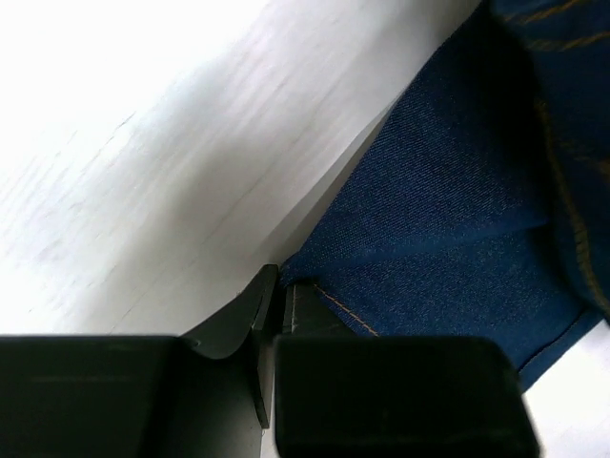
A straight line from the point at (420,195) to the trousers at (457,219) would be 19 mm long.
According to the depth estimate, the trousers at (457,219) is 146 mm from the camera.
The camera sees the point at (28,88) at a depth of 104 mm.
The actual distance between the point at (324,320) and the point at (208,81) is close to 81 mm.
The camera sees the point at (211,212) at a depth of 131 mm.
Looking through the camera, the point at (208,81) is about 116 mm away.
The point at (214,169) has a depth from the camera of 126 mm.
